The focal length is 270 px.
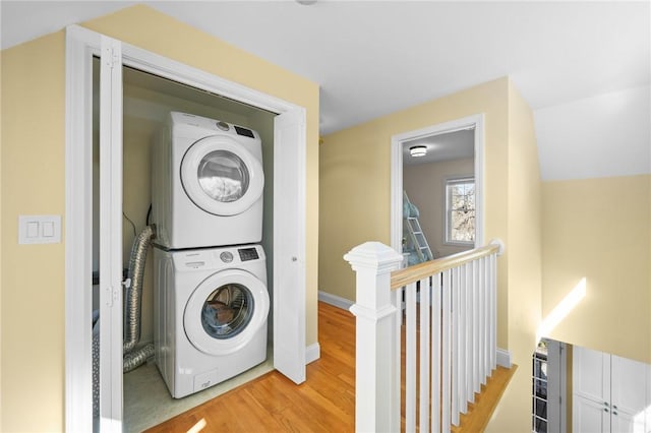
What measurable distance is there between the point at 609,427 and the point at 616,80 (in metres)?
4.11

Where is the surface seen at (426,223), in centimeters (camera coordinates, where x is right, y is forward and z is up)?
(205, 547, -13)

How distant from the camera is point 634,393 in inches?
126

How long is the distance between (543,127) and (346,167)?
2104 millimetres

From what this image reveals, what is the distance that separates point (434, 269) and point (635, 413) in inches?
169

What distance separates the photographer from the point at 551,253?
301 cm

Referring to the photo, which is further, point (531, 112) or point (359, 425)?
point (531, 112)

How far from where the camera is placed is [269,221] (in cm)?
251

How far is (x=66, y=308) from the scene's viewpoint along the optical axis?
3.64 ft

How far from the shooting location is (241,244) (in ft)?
6.70

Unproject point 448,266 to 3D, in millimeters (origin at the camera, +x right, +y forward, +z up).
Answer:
(619, 1361, -254)

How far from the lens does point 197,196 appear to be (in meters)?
1.76

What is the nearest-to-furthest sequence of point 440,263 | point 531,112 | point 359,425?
point 359,425, point 440,263, point 531,112

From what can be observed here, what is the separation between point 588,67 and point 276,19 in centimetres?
224

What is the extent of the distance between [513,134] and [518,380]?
199 centimetres

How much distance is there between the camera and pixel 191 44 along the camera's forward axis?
5.05 feet

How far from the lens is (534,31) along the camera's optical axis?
5.18 feet

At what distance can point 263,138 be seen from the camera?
258 cm

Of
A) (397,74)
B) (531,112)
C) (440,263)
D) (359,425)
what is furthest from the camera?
(531,112)

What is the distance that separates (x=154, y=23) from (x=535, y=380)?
20.7ft

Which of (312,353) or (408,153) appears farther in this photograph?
(408,153)

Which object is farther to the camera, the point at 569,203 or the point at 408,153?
the point at 408,153

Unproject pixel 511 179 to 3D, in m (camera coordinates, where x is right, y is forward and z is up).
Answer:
(1.48, 2.15, 0.30)
